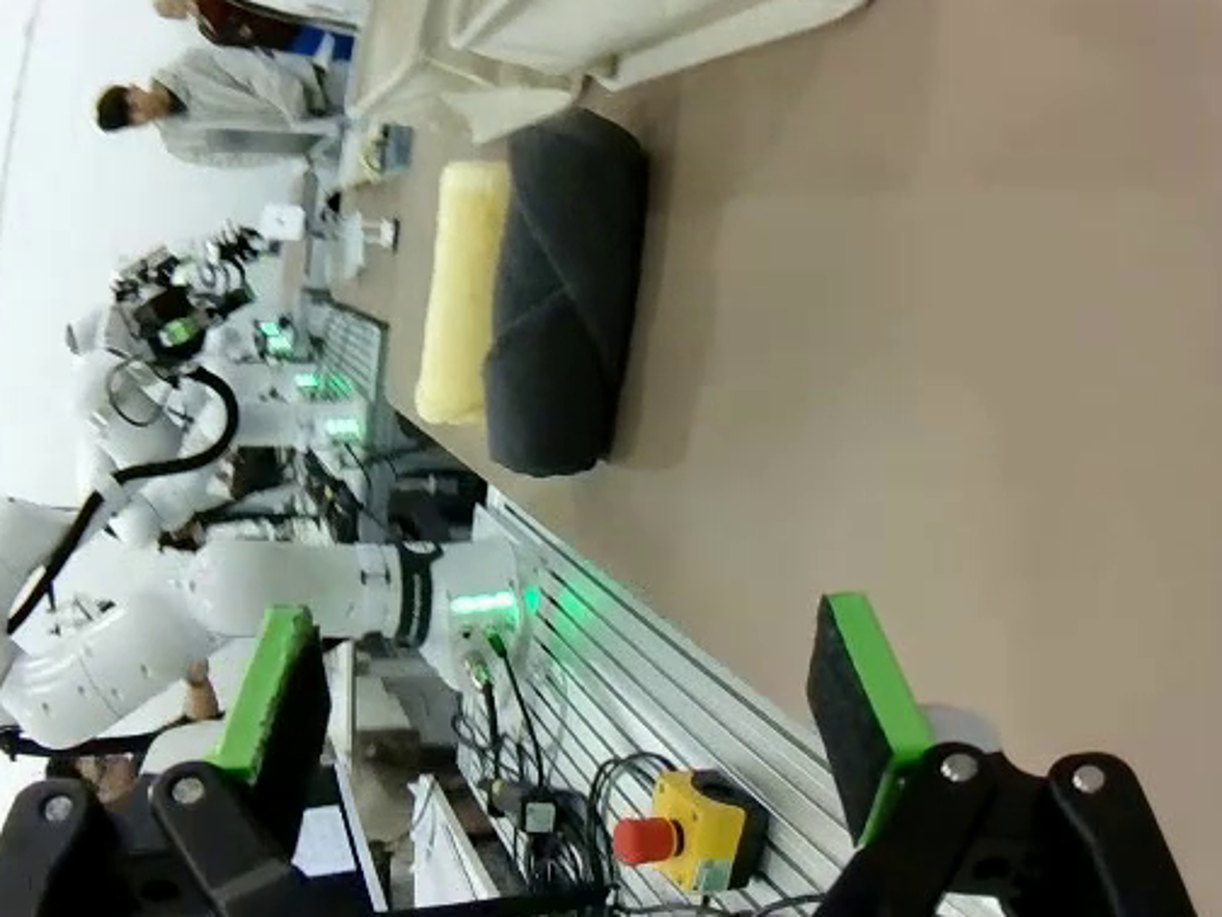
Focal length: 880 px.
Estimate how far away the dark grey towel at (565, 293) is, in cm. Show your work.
Real size ≈ 21.7 cm
Edges: (546, 473), (585, 109)
Size in pixels = √((585 − 546)² + (473 − 109)²) = 366 px
Distance = focal length × real size / size in pixels = 880 × 21.7 / 366 = 52.2 cm
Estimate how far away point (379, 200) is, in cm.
227.6
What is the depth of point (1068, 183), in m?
0.261
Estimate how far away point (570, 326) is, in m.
0.511
